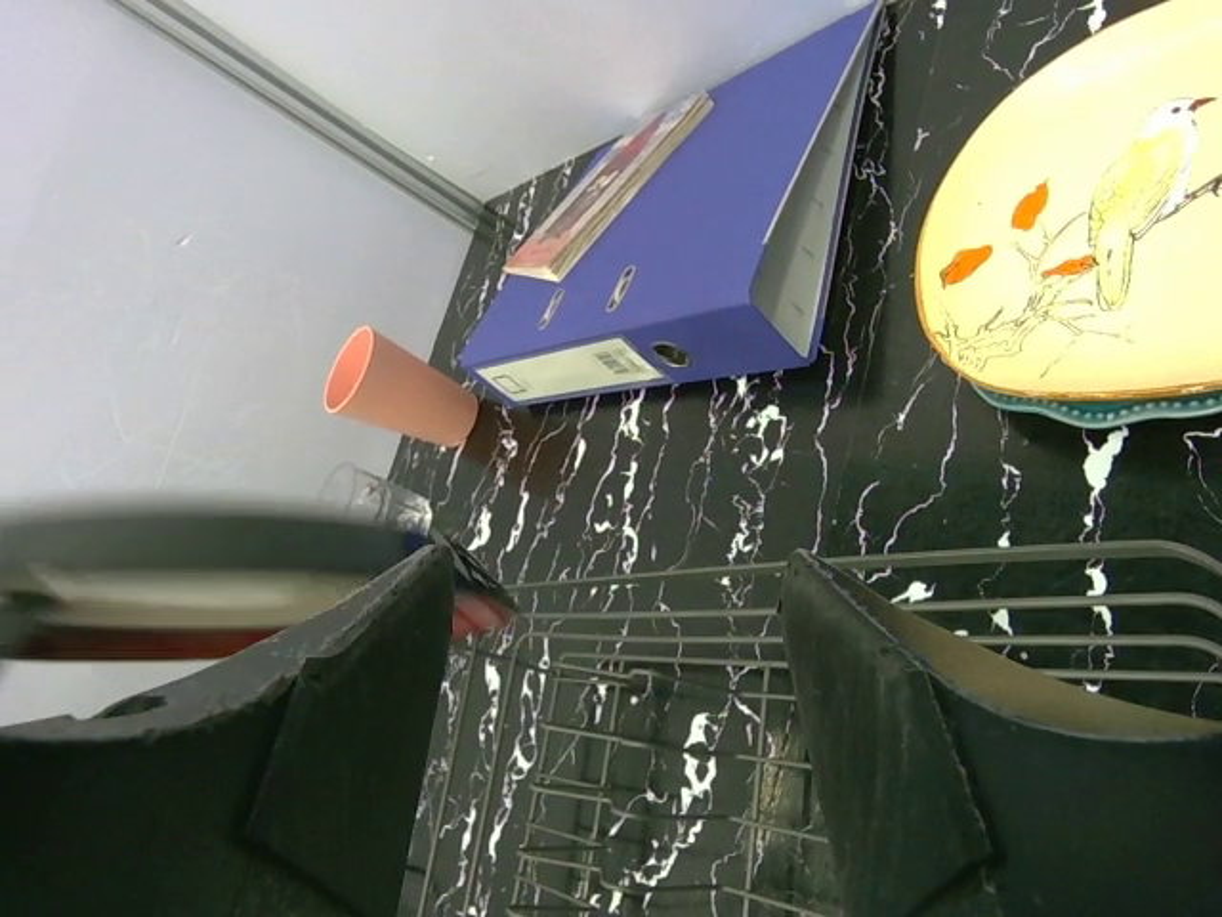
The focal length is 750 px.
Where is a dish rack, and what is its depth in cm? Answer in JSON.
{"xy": [659, 791], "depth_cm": 42.7}
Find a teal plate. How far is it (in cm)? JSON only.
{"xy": [1093, 415], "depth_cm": 30.5}
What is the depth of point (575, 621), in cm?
53.3
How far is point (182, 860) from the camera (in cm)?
6.1
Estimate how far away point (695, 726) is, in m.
0.426
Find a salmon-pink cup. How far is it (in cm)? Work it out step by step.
Position in the image: (384, 386)
Endpoints: (334, 362), (471, 431)
Size in pixels = sqrt((471 - 334)^2 + (431 - 362)^2) = 153 px
Actual size: about 14.5 cm
Depth = focal length * actual size / size in pixels = 750 * 14.5 / 153 = 71.1 cm
